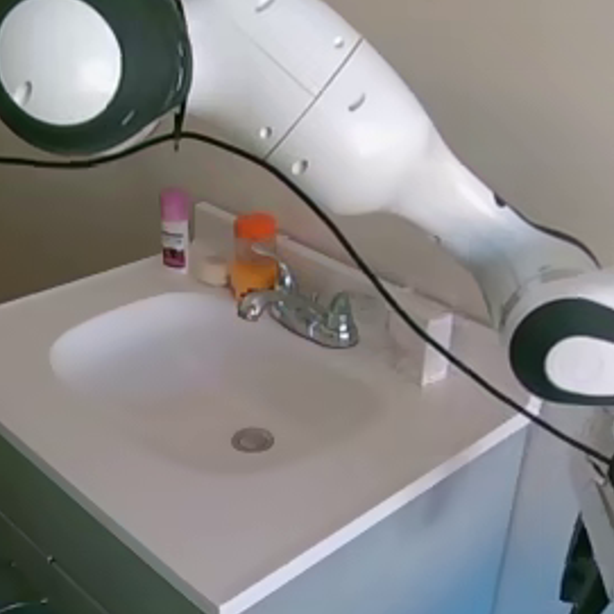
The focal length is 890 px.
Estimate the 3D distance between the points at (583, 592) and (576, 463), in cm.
12.6
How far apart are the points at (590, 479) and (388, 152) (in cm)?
36.5
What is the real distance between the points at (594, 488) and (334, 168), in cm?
37.2
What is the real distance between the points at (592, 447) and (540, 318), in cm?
14.0
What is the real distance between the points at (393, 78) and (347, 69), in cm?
3.5
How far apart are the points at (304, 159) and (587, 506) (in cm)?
40.0
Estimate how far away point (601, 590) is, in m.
0.76
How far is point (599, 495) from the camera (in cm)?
74.8
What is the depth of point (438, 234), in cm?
70.8
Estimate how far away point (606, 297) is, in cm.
62.9
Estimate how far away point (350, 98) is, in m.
0.54
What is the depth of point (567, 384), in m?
0.64
